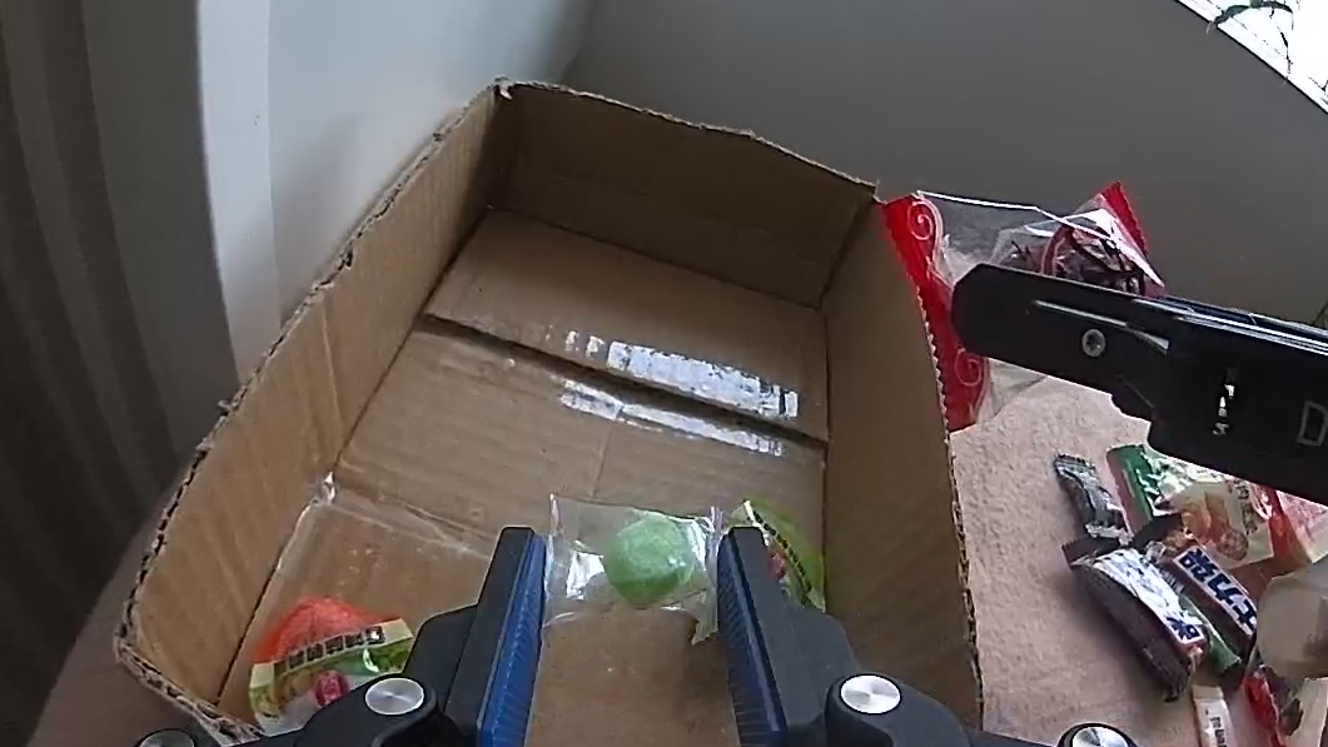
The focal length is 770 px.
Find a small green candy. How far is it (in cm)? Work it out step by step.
Pixel: (648, 561)
Edge pixels: (608, 579), (687, 539)
Apparent size = √((687 − 608)² + (579 − 539)²) = 89 px
True size ≈ 1.5 cm
Depth = focal length × true size ÷ apparent size = 770 × 1.5 ÷ 89 = 13.0 cm
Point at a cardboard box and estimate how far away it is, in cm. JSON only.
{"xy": [600, 302], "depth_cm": 29.6}
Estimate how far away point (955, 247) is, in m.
0.157
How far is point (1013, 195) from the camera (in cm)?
81.5
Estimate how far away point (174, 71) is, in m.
0.153
